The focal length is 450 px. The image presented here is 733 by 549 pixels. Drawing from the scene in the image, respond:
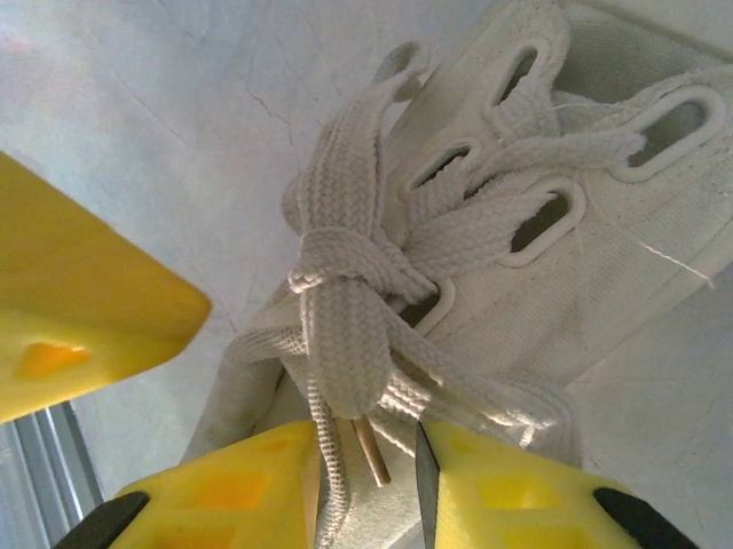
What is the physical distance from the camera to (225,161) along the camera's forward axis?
0.230 m

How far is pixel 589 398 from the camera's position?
0.145 meters

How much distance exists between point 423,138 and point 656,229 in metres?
0.058

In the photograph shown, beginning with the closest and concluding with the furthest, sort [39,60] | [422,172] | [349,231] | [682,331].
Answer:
[349,231], [422,172], [682,331], [39,60]

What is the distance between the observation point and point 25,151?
0.335 m

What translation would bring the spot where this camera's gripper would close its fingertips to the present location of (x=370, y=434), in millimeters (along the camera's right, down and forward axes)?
(0, -3, -1)

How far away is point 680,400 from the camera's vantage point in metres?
0.133

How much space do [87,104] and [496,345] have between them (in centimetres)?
31.6

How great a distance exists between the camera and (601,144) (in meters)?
0.092

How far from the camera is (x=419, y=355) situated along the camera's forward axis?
84 millimetres

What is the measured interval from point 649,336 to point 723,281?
2.5cm

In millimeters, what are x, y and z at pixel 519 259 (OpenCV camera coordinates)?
(34, -4, 96)

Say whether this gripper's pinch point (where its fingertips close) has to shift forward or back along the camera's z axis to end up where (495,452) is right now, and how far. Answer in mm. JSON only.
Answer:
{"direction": "back", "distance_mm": 17}

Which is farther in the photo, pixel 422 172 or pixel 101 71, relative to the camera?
pixel 101 71

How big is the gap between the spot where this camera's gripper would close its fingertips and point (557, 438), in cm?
4.2

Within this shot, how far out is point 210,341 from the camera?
23.1 cm

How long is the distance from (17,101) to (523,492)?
43.1 centimetres

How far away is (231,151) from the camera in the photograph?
22.8 centimetres

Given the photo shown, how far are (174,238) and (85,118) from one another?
12.5cm

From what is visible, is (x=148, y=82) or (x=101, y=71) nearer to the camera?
(x=148, y=82)

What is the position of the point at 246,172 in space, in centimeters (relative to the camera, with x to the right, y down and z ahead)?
(-5.7, -5.2, 22.3)

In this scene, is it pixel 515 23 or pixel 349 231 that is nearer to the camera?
pixel 349 231

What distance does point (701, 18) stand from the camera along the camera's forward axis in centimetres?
9.2

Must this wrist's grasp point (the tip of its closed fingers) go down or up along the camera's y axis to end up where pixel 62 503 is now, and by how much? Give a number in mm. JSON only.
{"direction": "down", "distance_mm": 115}

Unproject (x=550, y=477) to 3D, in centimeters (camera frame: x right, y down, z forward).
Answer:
(2.9, 3.0, 6.7)

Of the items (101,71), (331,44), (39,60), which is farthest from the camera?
(39,60)

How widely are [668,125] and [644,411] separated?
0.089 m
